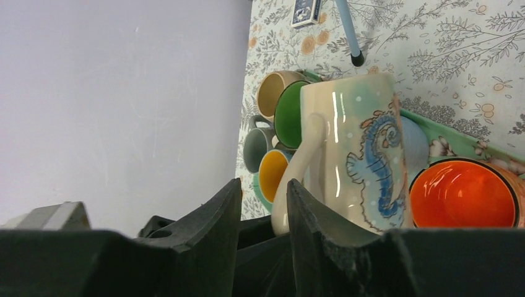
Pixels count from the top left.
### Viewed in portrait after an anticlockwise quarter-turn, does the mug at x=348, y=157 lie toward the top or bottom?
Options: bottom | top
top

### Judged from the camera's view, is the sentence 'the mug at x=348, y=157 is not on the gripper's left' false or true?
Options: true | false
true

